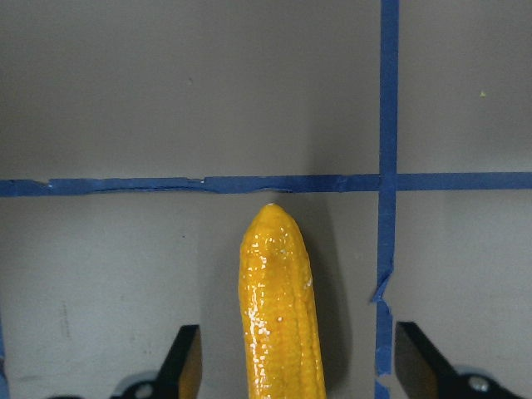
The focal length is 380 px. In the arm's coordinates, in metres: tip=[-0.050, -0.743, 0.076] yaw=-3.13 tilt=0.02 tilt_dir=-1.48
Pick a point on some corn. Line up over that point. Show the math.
Corn: at (282, 307)
Where the gripper would land: (292, 309)
Offset right in the picture ~ -0.005 m
Offset up in the picture ~ 0.001 m
Picture right, in the arm's axes = (cos(yaw), sin(yaw)) = (cos(-3.13), sin(-3.13)) = (-1.000, -0.012)
Picture up, in the arm's axes = (-sin(yaw), cos(yaw)) = (0.012, -1.000)
Move = offset right * picture right + offset up * picture up = -0.005 * (-1.000, -0.012) + 0.001 * (0.012, -1.000) = (0.005, -0.001) m
Goal = tip + move = (-0.050, -0.743) + (0.005, -0.001) = (-0.045, -0.744) m
Length of the move = sqrt(0.005**2 + (-0.001)**2) = 0.005 m
Lined up already (within 0.02 m)? 0.005 < 0.02, so yes
